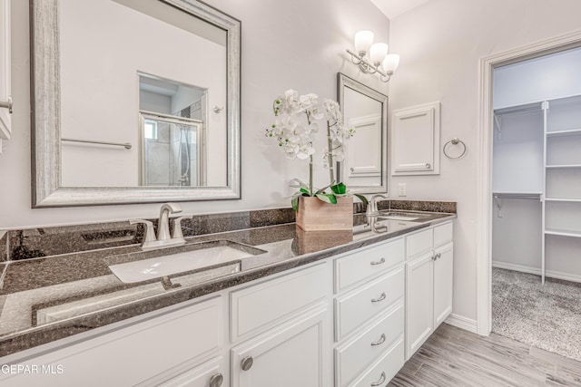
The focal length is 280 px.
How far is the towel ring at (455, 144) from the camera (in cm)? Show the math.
Edge pixels: (442, 148), (467, 148)
True span ≈ 18.5 cm
Span in pixels = 467 - 442 = 25 px
Distance = focal length * true span / span in pixels = 280 * 18.5 / 25 = 207.2 cm
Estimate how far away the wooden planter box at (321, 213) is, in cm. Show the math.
Edge pixels: (296, 214), (353, 213)
True span ≈ 27.2 cm
Span in pixels = sqrt((353 - 296)^2 + (214 - 213)^2) = 57 px
Distance = focal length * true span / span in pixels = 280 * 27.2 / 57 = 133.6 cm
